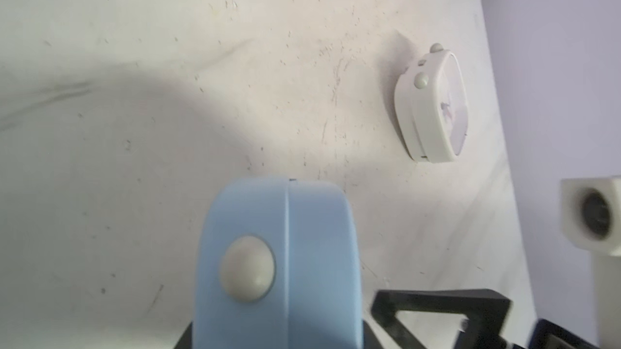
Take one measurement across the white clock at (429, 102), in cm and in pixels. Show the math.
Actual span: about 9.6 cm
Endpoints: (422, 56), (440, 162)
Span in pixels = sqrt((440 - 422)^2 + (162 - 56)^2) = 108 px
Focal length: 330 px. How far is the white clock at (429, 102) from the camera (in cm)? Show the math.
Depth = focal length * actual span / span in pixels = 330 * 9.6 / 108 = 29.3 cm
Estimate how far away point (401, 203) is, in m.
0.308
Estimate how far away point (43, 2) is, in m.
0.138
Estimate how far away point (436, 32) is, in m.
0.444
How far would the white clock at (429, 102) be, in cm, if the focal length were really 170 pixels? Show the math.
Depth = focal length * actual span / span in pixels = 170 * 9.6 / 108 = 15.1 cm
